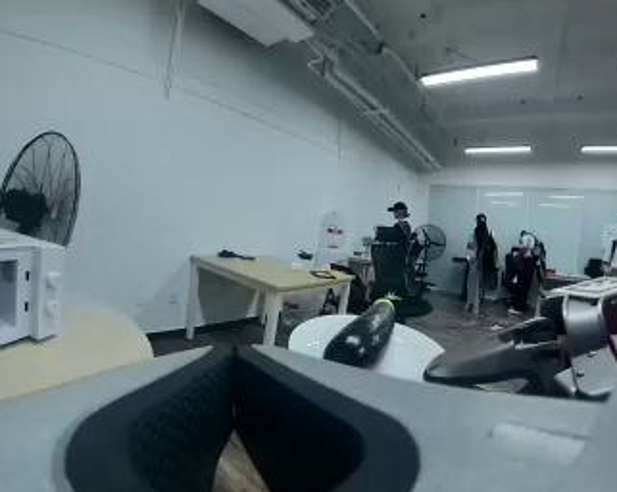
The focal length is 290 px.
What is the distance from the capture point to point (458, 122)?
18.354 feet

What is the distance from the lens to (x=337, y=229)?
3892mm

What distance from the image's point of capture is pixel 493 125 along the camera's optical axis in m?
5.471

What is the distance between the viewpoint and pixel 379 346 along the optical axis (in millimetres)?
285

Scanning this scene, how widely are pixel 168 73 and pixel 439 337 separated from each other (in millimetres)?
4251

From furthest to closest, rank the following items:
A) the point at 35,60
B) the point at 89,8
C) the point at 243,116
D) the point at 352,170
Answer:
the point at 352,170, the point at 243,116, the point at 89,8, the point at 35,60

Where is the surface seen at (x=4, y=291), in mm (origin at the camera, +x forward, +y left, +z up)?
(466, 715, -142)

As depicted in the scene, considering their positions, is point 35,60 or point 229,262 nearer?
point 35,60

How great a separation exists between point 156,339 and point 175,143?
1.659 meters

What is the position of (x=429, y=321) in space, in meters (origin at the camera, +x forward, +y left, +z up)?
(4.408, -1.822, -1.140)

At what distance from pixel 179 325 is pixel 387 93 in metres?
4.339

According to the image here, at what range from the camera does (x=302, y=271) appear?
249.2cm

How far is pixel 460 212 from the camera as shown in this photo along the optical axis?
6.574 metres

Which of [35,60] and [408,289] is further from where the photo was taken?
[408,289]

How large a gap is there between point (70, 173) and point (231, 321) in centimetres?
205.0

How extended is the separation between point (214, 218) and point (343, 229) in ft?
6.295

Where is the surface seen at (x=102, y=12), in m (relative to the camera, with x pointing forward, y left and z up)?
(1.322, 1.389, 1.680)

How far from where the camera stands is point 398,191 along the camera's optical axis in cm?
628.6

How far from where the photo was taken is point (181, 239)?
225.3cm

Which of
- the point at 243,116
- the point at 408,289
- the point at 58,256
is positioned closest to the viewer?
the point at 58,256

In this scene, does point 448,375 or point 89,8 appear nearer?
point 448,375

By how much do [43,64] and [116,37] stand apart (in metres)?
0.592

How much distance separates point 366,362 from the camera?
0.269m
